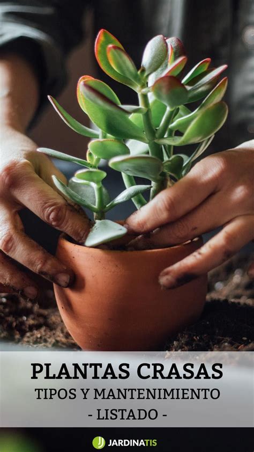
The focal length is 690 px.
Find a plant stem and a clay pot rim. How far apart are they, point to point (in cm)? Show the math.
Plant stem: pixel (151, 138), depth ≈ 58.6 cm
Clay pot rim: pixel (143, 252), depth ≈ 57.6 cm
Offset across the image ≈ 9.6 cm
Depth offset = 58.6 − 57.6 = 1.0 cm
Distance = √(offset across the image² + depth offset²) = √(9.6² + 1.0²) = 9.7 cm
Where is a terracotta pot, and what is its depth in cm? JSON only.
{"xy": [125, 297], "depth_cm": 57.9}
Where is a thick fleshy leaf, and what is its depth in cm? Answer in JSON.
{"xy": [200, 126], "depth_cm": 54.8}
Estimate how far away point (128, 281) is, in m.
0.576
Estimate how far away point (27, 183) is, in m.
0.615
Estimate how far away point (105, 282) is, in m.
0.581
